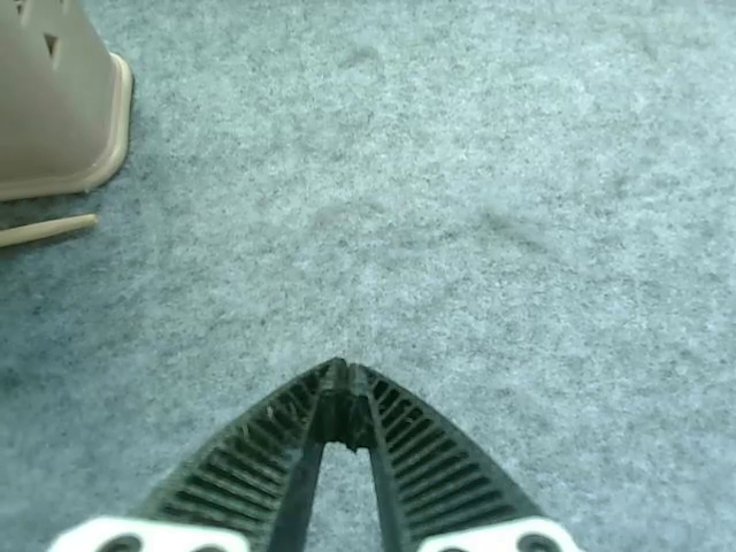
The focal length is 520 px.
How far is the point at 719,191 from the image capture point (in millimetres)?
192

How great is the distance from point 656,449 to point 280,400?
0.114 m

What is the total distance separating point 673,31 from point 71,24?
0.798 feet

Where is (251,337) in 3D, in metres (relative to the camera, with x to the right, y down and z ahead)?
(-0.042, 0.020, 0.169)

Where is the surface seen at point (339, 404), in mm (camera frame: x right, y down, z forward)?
(-9, 28, 113)

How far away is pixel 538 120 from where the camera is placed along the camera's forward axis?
0.209m

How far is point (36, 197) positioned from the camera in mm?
196

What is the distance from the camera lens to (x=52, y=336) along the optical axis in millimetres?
169

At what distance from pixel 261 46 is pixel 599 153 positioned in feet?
0.494

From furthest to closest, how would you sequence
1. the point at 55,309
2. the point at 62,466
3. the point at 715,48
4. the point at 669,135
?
the point at 715,48 > the point at 669,135 > the point at 55,309 > the point at 62,466

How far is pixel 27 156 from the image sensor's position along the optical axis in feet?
0.594

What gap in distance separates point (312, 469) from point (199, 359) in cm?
7.9

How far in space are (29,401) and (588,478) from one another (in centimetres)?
16.8

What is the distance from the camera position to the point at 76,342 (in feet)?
0.550

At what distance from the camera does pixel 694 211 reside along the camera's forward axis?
18.9 cm

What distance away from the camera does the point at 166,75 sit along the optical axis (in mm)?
224

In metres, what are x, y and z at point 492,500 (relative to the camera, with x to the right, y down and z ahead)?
(0.017, 0.035, 0.082)

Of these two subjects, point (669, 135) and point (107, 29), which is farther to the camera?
point (107, 29)

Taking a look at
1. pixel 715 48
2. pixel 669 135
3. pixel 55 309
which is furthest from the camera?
pixel 715 48

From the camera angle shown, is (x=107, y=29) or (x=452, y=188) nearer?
(x=452, y=188)

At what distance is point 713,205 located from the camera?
0.622ft

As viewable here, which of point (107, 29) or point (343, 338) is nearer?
point (343, 338)

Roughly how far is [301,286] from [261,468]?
0.308ft
